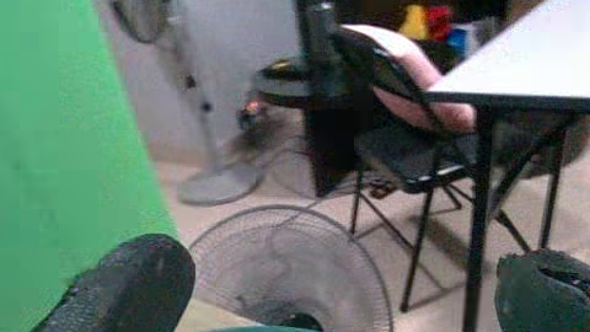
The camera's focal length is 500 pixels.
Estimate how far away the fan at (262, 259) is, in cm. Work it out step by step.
Physical size ~ 33.3 cm
Endpoints: (194, 242), (386, 292)
Size in pixels = sqrt((386 - 194)**2 + (292 - 242)**2) = 198 px
Depth = focal length * physical size / size in pixels = 500 * 33.3 / 198 = 84.1 cm
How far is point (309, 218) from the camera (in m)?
0.820
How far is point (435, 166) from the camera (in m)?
1.024
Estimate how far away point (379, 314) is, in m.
0.863
